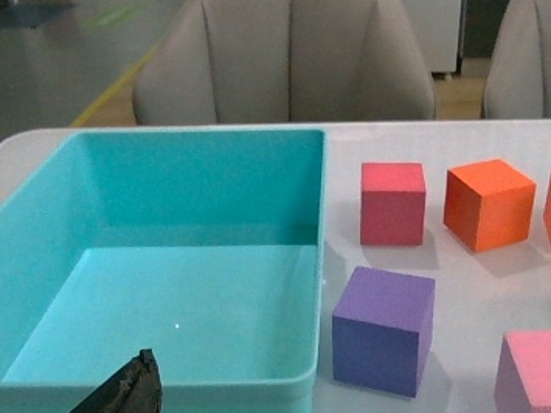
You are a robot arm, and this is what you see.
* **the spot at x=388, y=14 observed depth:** 97 cm
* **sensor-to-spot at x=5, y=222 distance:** 47 cm
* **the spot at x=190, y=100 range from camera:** 101 cm
